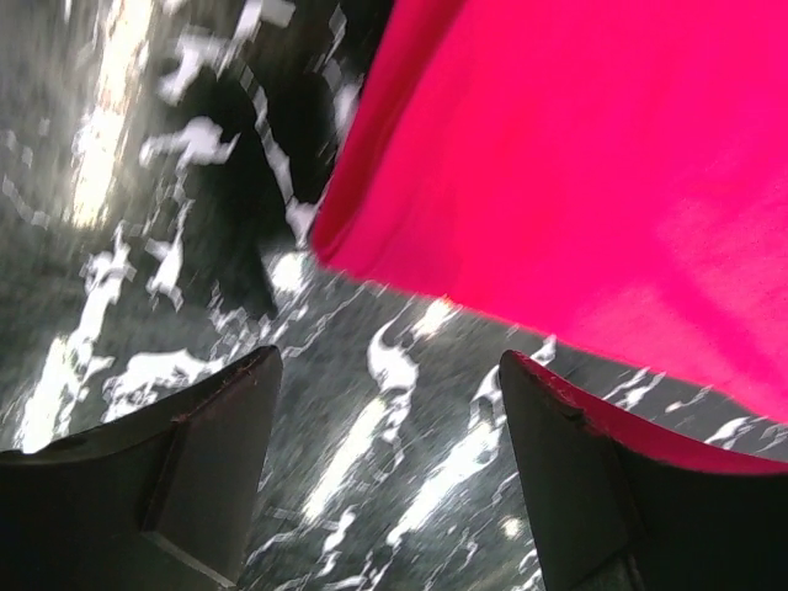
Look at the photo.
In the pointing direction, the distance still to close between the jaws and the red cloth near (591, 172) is 0.046 metres.
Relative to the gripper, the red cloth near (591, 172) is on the right.
